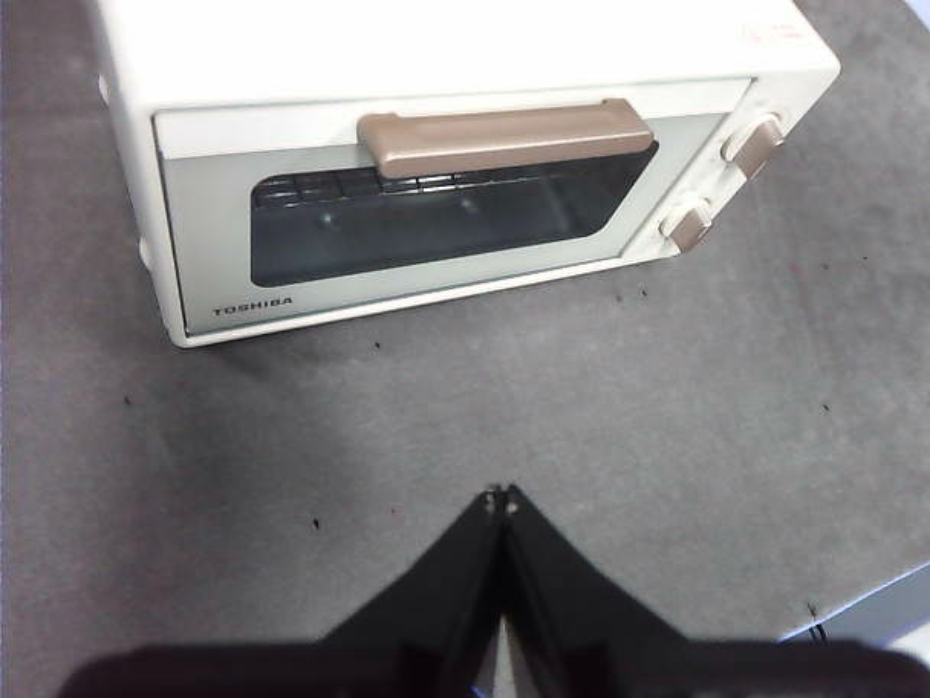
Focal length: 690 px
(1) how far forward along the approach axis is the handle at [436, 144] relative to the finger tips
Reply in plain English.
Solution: About 17.9 cm.
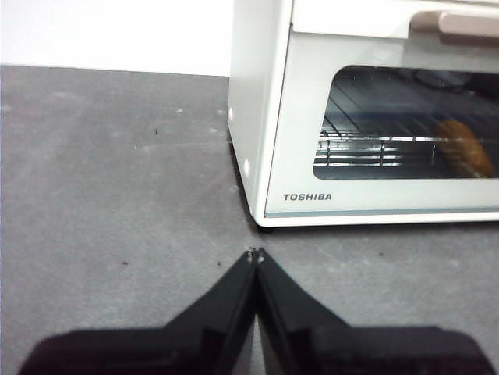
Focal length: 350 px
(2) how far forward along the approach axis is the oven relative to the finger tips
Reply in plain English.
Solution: About 13.3 cm.
